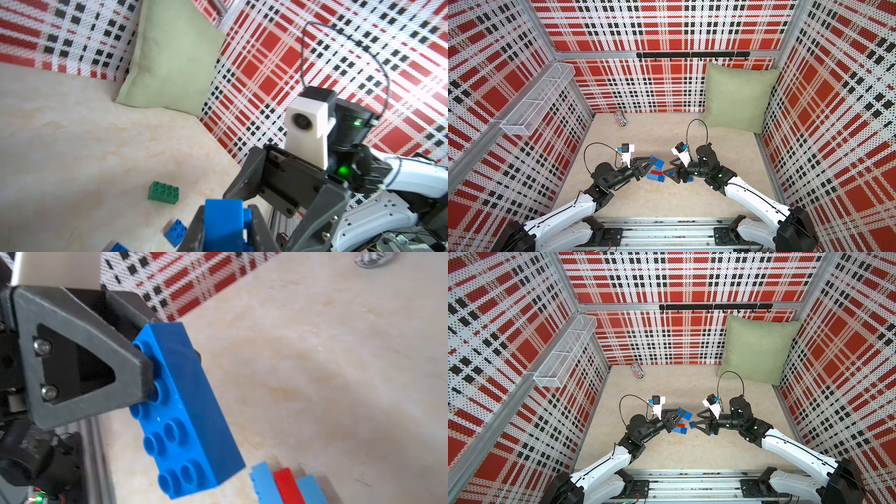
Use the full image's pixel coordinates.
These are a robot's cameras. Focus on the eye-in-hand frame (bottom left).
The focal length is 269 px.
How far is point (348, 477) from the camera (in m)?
0.301
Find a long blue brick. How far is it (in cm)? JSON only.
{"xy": [184, 412], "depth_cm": 9.8}
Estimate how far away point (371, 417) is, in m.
0.331
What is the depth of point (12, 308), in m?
0.126
